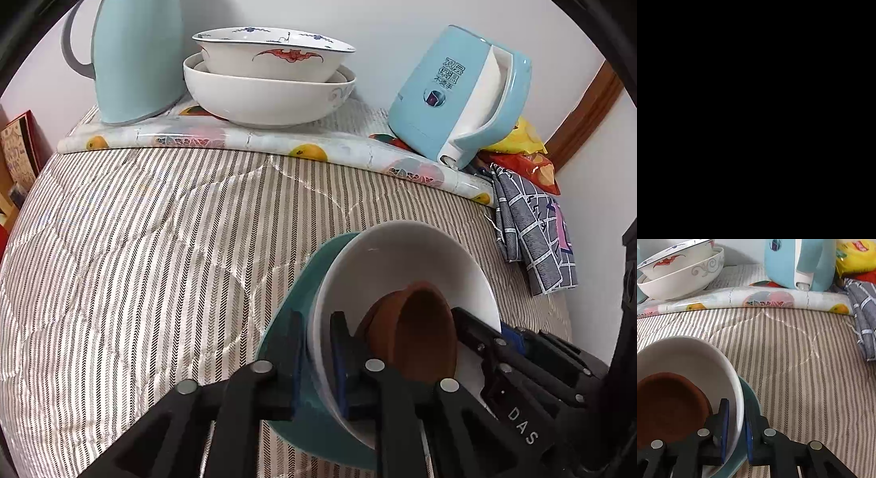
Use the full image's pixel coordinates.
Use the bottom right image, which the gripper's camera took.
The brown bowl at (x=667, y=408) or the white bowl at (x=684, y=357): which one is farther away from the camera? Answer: The white bowl.
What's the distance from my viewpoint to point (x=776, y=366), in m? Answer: 0.186 m.
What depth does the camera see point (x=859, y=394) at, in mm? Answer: 162 mm.
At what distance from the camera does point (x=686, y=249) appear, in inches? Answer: 6.8 in.
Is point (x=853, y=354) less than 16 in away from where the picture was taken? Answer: Yes.
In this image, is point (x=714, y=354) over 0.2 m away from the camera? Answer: No.
